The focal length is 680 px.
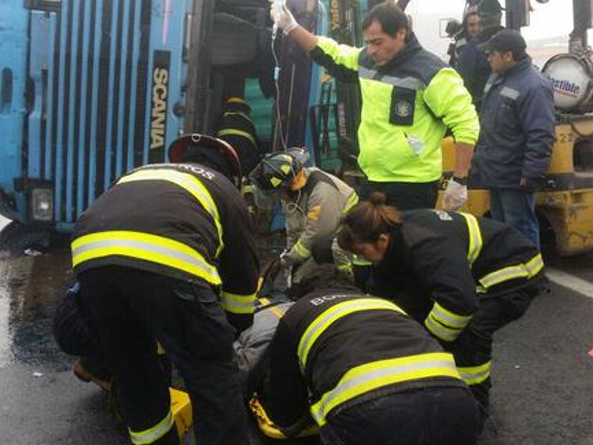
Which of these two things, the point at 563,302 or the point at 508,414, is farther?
the point at 563,302

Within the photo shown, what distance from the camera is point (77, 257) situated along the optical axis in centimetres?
221

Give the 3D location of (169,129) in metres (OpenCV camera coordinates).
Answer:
(-0.91, -0.67, 4.82)

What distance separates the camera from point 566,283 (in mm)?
4920

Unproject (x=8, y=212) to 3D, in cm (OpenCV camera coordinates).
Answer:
(-223, -8, 519)

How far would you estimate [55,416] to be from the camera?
3.11m

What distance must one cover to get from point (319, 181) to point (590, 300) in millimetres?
2069

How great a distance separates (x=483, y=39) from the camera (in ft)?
16.7

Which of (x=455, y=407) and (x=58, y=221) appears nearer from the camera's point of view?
(x=455, y=407)

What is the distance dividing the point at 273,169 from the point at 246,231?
145 centimetres

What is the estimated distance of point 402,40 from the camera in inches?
137

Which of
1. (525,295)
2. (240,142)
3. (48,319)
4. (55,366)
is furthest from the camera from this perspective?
(240,142)

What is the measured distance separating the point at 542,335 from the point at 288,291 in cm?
152

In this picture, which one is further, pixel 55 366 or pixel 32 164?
pixel 32 164

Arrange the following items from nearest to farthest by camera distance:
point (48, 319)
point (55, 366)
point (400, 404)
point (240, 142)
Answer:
point (400, 404) → point (55, 366) → point (48, 319) → point (240, 142)

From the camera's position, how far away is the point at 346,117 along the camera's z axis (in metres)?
6.20

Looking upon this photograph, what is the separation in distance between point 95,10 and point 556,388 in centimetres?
375

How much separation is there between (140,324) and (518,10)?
432 centimetres

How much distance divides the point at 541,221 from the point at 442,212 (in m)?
2.80

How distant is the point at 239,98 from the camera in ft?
18.9

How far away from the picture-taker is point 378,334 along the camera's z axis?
2284mm

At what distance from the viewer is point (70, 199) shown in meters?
4.91

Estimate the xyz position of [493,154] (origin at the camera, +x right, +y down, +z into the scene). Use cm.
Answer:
(131, -45, 452)
